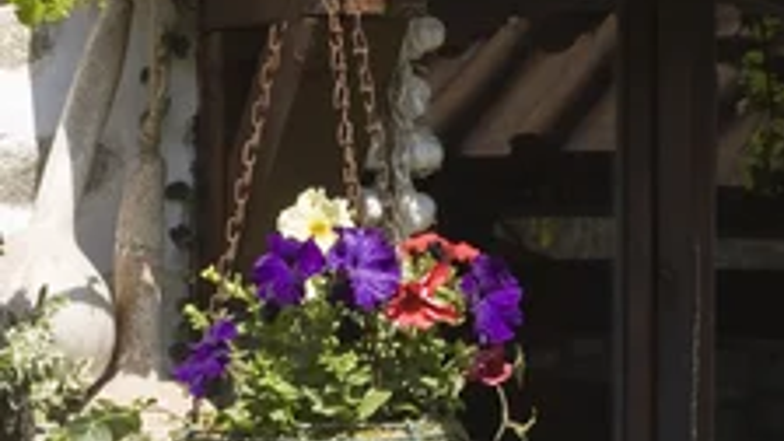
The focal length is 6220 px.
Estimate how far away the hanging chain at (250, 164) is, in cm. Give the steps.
Opposite edges: (278, 22), (222, 276)
Physical span ~ 34.4 cm
Span in the image = sqrt((278 - 222)**2 + (276 - 22)**2) = 260 px
Depth = focal length * physical span / span in the image = 6220 * 34.4 / 260 = 823.0 cm
